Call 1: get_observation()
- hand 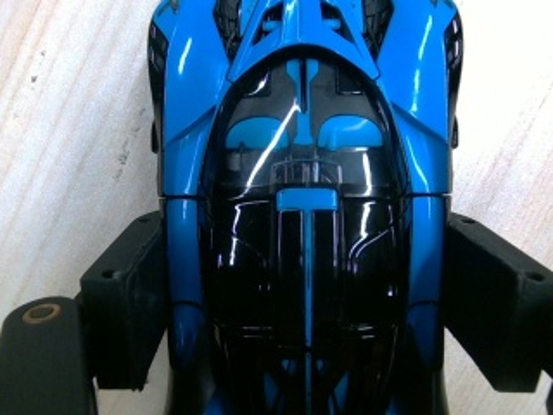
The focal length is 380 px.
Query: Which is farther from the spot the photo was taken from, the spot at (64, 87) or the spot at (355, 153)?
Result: spot at (64, 87)
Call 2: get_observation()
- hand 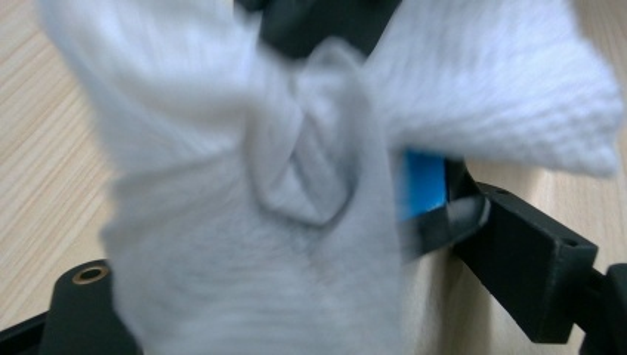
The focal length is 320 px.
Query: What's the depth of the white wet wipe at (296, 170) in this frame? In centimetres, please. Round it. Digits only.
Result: 7
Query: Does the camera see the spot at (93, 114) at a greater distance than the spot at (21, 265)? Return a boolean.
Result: true
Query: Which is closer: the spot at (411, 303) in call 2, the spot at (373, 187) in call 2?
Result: spot at (373, 187) in call 2
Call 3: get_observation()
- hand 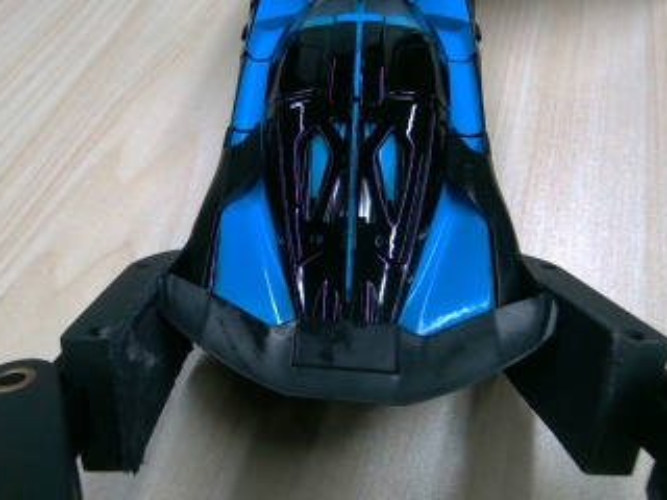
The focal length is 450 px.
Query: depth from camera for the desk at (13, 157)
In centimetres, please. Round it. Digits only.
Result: 14
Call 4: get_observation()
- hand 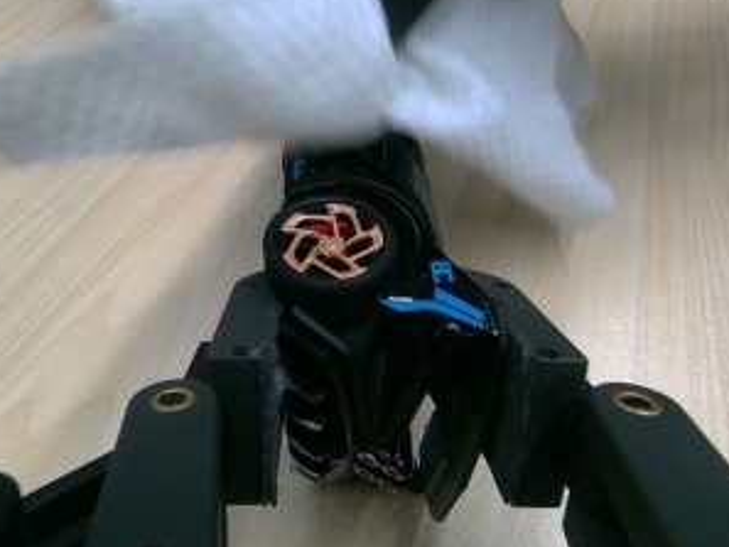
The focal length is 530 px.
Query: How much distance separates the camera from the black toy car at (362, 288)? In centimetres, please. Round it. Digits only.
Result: 8
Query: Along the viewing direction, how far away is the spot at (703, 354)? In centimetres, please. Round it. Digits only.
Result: 15
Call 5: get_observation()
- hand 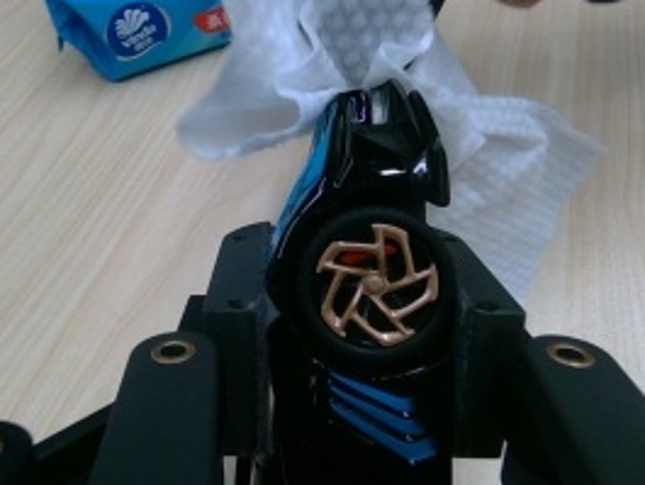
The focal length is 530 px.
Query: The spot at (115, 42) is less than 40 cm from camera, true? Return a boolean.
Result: true
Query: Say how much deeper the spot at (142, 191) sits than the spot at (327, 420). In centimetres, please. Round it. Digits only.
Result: 17
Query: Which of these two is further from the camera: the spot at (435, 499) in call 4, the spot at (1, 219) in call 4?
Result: spot at (1, 219) in call 4
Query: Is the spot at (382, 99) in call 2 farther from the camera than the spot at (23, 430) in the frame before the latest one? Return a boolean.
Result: false
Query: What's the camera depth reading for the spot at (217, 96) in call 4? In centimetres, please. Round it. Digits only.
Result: 9
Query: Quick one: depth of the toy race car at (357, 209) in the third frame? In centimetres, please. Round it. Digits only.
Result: 8
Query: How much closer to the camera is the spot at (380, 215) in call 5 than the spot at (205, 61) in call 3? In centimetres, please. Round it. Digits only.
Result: 8
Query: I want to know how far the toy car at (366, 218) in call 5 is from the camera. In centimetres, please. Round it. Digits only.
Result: 8
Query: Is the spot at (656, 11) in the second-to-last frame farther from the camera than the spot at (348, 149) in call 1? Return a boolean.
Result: true
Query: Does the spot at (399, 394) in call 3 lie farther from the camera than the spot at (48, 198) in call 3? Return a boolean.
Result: false
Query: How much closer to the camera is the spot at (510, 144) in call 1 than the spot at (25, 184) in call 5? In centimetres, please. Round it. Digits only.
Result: 16
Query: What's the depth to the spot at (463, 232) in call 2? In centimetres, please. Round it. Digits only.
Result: 7
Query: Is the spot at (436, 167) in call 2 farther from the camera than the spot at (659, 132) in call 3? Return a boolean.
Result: false
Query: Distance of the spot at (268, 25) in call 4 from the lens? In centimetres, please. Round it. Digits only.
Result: 8
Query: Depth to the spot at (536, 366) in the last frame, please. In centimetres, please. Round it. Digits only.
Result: 7
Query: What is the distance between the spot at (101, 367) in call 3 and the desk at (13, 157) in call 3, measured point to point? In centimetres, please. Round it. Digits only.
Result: 12
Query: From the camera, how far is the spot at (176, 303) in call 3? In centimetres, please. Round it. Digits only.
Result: 7
